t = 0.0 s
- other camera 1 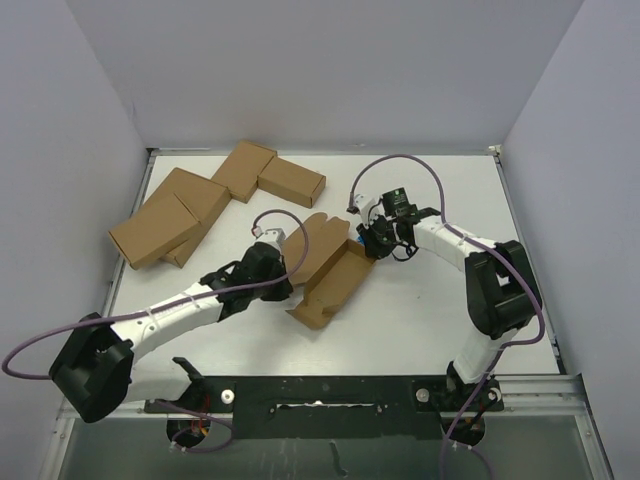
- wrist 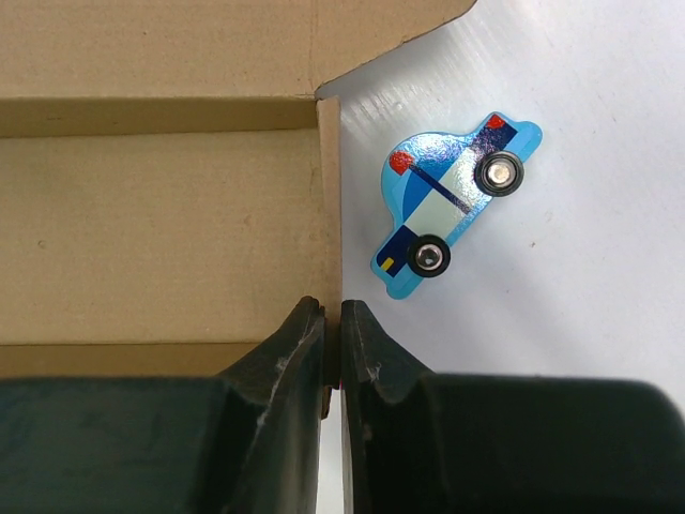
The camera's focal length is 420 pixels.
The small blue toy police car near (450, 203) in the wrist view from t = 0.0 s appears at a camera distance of 156 mm.
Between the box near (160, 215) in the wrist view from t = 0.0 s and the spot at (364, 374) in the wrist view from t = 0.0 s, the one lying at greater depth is the box near (160, 215) in the wrist view from t = 0.0 s.
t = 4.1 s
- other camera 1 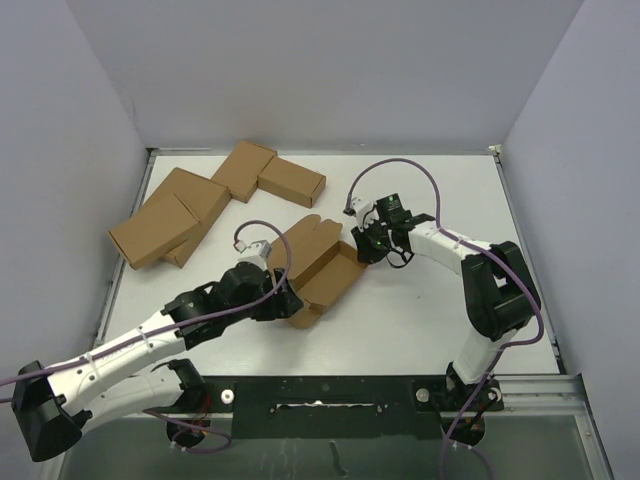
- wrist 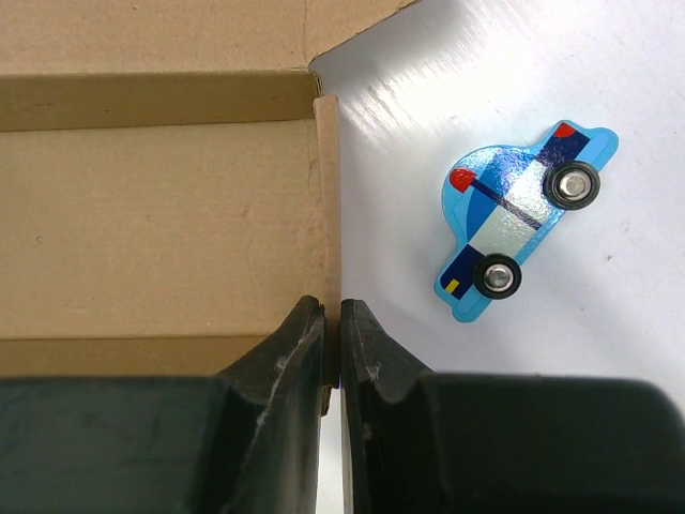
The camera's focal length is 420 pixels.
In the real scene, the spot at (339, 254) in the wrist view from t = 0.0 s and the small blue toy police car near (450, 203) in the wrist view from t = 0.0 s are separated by 55 mm, point to point.
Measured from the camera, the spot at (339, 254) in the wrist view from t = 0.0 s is 124 mm away.
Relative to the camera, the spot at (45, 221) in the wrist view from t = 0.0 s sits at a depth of 180 mm.
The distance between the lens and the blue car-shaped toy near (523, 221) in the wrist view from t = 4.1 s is 146 mm.
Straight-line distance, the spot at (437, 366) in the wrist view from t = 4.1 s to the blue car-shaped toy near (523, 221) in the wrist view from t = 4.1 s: 75 mm.
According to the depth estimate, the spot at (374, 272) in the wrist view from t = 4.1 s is 177 mm from the camera.
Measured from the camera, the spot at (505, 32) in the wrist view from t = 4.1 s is 149 mm away.
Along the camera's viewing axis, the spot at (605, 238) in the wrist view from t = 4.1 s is 161 mm out.
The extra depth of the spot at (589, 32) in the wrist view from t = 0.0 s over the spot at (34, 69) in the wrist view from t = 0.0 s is 32 mm.
